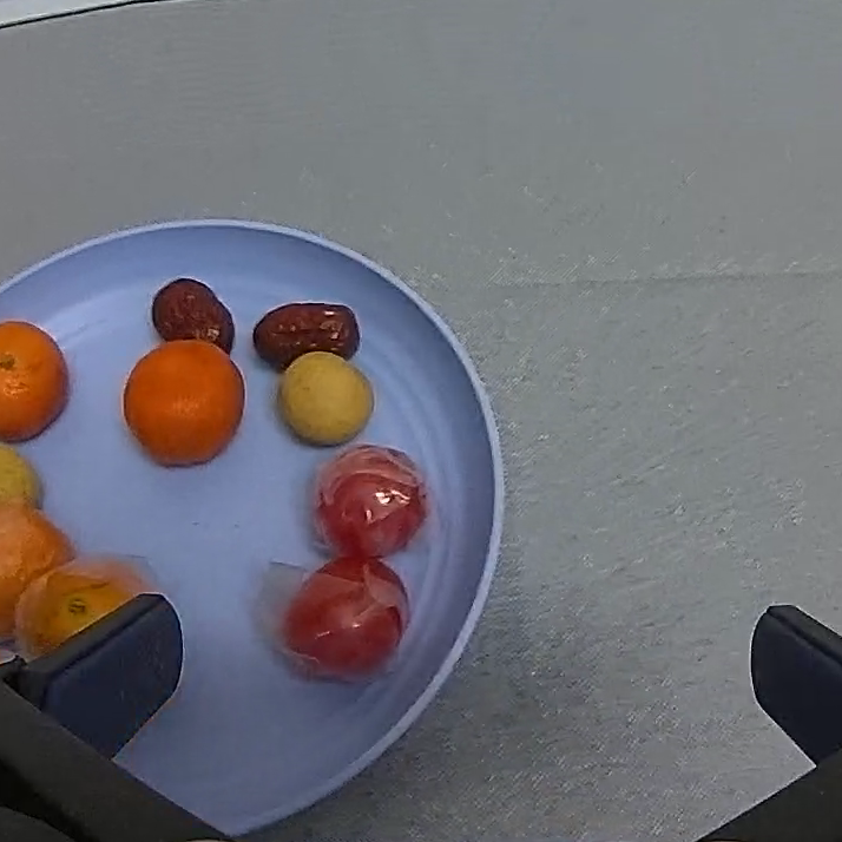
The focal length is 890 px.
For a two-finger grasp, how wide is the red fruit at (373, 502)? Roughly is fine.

About 3 centimeters

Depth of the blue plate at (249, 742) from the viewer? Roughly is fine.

About 21 centimeters

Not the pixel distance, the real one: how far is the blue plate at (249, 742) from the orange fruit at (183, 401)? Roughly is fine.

About 10 centimeters

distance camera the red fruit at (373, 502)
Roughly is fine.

About 22 centimeters

